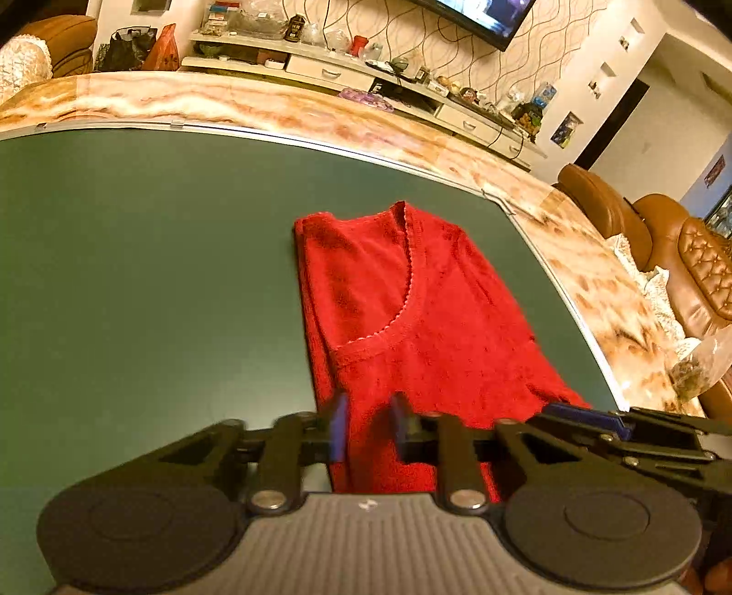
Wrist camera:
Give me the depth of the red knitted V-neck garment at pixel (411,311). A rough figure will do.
205 mm.
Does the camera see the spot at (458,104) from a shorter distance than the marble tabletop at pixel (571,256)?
No.
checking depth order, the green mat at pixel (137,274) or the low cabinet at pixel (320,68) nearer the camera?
The green mat.
